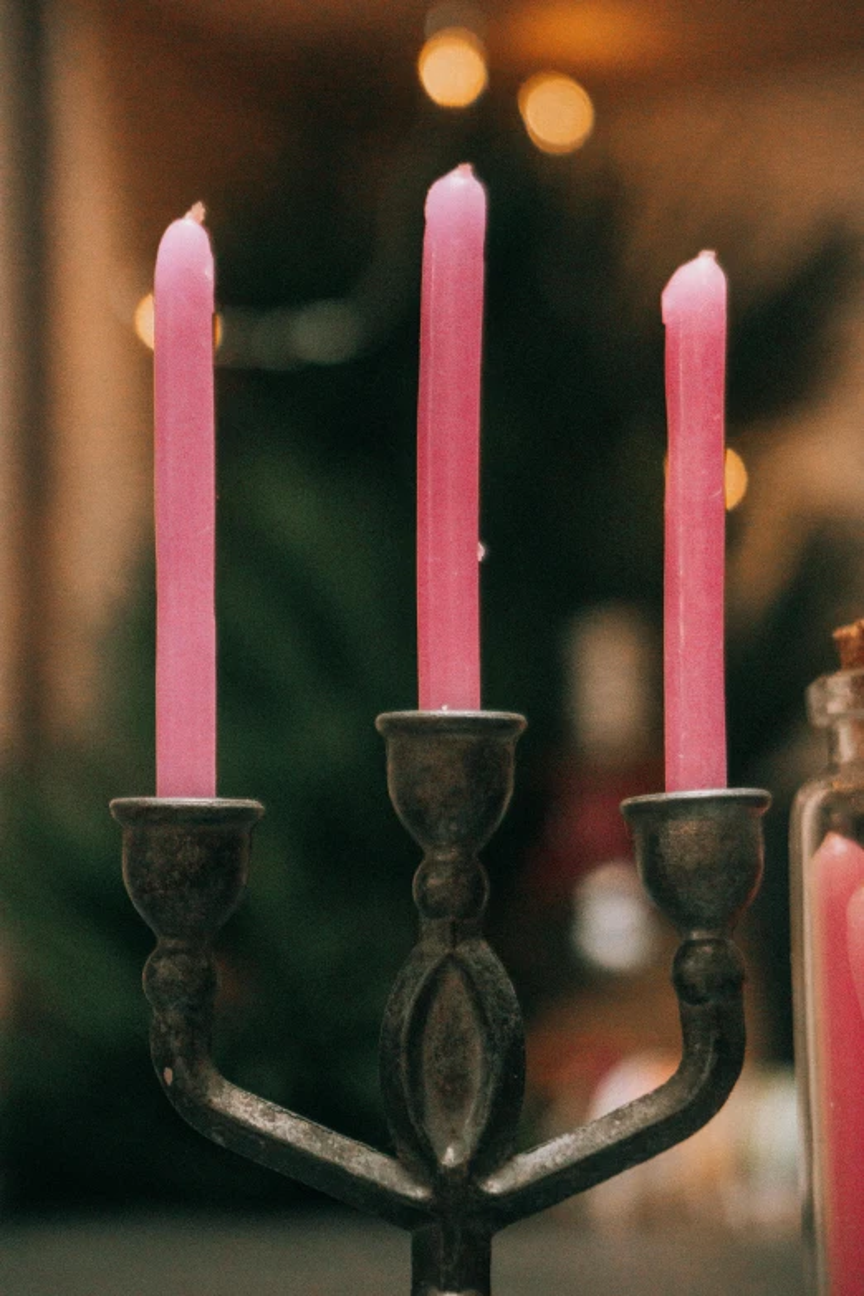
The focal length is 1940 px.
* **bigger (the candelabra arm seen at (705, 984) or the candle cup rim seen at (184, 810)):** candelabra arm
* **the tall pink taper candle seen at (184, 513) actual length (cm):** 13
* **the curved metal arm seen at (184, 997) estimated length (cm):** 11
